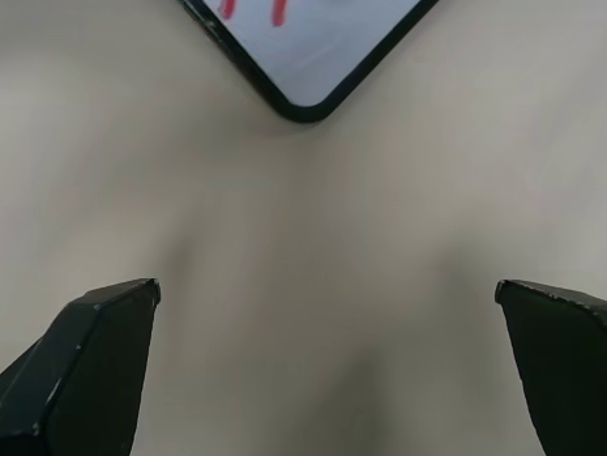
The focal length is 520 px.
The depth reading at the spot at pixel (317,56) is 15.1 centimeters.
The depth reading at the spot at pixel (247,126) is 15.6 centimeters.
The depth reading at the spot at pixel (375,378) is 12.3 centimeters.
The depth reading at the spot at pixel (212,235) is 14.3 centimeters.
